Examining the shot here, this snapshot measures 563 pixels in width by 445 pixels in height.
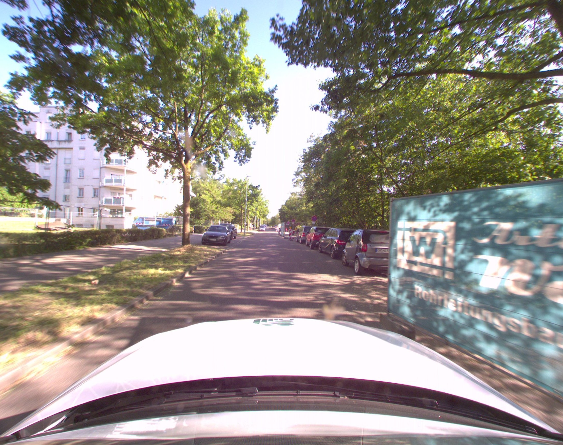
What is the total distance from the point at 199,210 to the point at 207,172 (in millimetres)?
19581

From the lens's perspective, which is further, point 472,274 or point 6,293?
point 6,293

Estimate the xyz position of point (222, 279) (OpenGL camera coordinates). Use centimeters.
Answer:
(-170, -162, -707)

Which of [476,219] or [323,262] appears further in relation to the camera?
[323,262]

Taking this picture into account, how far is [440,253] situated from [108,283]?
6.91 metres

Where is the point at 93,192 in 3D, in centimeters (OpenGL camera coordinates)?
(-2730, 432, -3476)

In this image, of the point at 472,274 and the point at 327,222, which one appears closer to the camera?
the point at 472,274

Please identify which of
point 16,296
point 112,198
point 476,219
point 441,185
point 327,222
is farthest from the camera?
point 112,198

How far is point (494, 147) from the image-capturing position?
1168cm

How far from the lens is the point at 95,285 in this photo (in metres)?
5.58

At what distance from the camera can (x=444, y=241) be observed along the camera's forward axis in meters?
3.19

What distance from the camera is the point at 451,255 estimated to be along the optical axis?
310 cm

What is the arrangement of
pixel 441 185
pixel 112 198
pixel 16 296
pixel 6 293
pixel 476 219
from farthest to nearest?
pixel 112 198 > pixel 441 185 > pixel 6 293 > pixel 16 296 > pixel 476 219

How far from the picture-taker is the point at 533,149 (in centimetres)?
1052

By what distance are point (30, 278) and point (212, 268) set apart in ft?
15.6

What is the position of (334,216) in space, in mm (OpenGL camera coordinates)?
(5555, 645, -26914)

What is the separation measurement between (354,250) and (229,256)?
20.7 feet

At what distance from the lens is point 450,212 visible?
314cm

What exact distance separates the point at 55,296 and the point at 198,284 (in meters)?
2.92

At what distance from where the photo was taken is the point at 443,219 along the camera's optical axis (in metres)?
3.22

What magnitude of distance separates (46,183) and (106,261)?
394cm

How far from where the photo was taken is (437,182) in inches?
421

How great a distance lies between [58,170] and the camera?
35.4 metres
